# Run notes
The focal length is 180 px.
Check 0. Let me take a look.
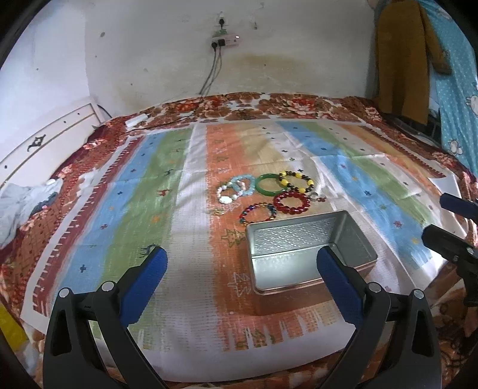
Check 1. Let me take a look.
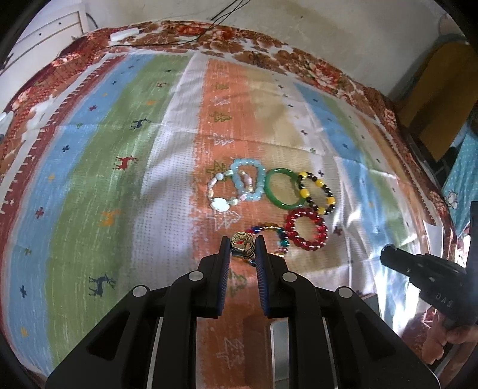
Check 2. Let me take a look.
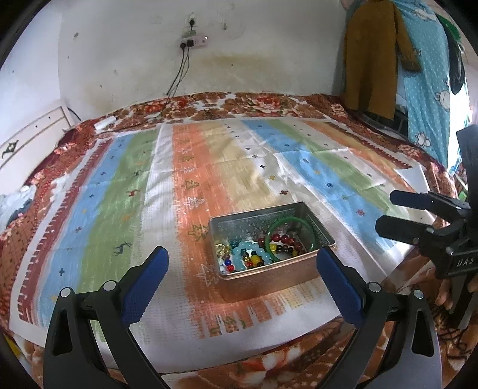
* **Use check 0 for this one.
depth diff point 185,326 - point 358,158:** -333 mm.
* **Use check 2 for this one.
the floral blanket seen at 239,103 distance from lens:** 980 mm.
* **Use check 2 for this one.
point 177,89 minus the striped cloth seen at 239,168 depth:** 482 mm.
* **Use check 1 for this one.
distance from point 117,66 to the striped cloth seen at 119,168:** 414 mm.
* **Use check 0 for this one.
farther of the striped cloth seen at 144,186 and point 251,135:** Point 251,135.
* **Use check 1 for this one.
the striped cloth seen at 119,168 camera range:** 205 mm.
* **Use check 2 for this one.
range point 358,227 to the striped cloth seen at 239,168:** 314 mm.
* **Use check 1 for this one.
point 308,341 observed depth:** 42 mm.
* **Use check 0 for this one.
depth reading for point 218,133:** 673 mm.
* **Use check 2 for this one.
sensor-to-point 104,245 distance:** 244 mm.
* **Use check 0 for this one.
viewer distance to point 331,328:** 156 mm.
